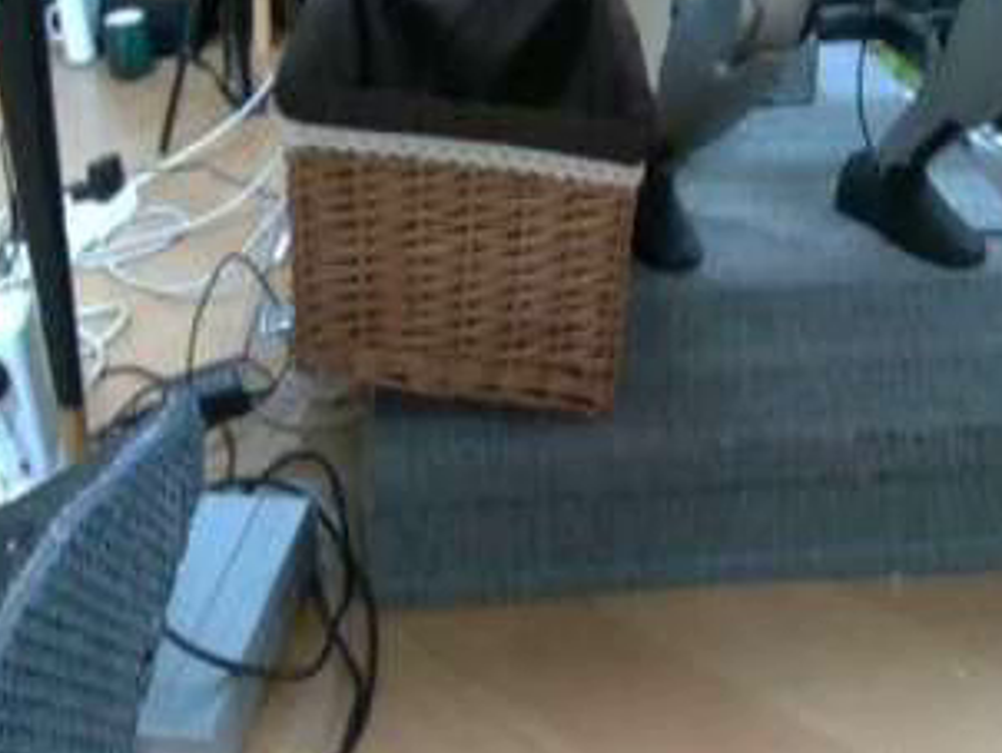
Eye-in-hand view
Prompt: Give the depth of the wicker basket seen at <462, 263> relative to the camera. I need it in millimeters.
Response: Around 942 mm

